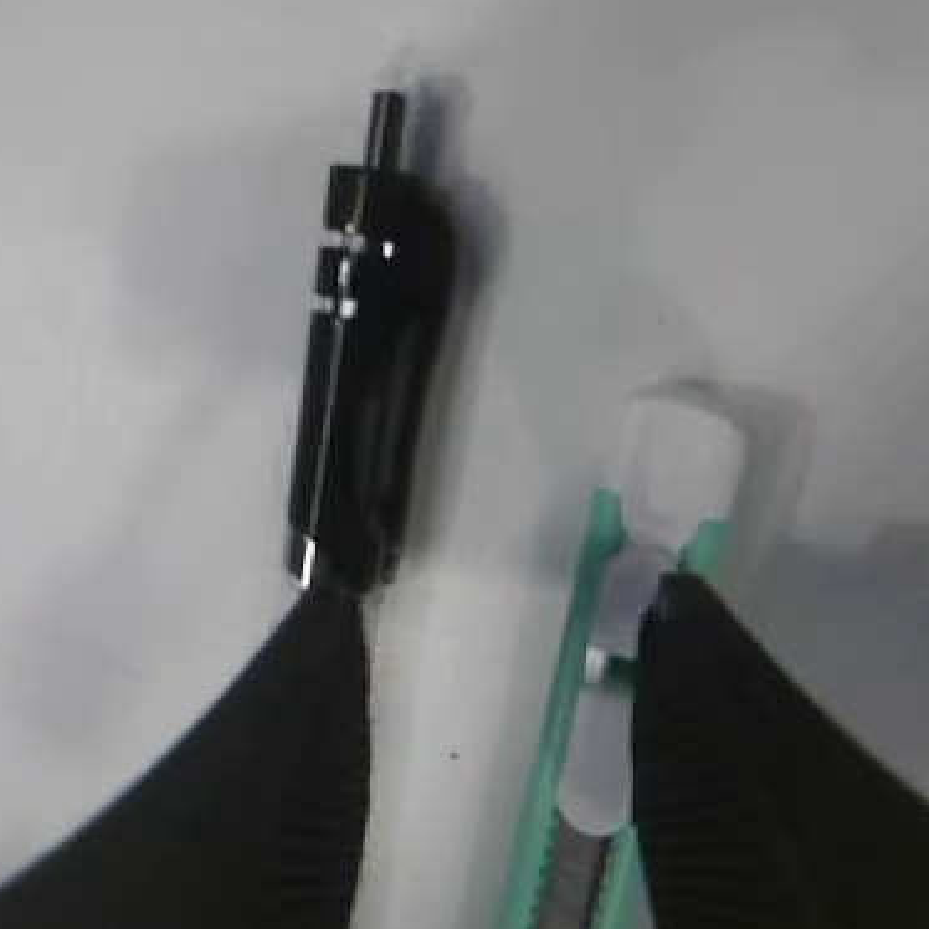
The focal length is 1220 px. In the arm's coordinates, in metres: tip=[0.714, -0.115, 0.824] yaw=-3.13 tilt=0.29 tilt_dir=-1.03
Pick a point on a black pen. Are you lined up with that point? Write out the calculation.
Black pen: pixel (363, 408)
Spot straight below the gripper: (521, 532)
Gap right in the image ≈ -0.017 m
Gap up in the image ≈ 0.017 m
Image right, in the arm's axes = (cos(yaw), sin(yaw)) = (cos(-3.13), sin(-3.13)) = (-1.000, -0.012)
Image up, in the arm's axes = (-sin(yaw), cos(yaw)) = (0.012, -1.000)
Move = gap right × image right + gap up × image up = -0.017 × (-1.000, -0.012) + 0.017 × (0.012, -1.000) = (0.017, -0.017) m
Target = tip + move = (0.714, -0.115) + (0.017, -0.017) = (0.731, -0.132) m
Length of the move = √(0.017² + (-0.017)²) = 0.024 m
Lined up (within 0.02 m)? 0.024 ≥ 0.02, so no
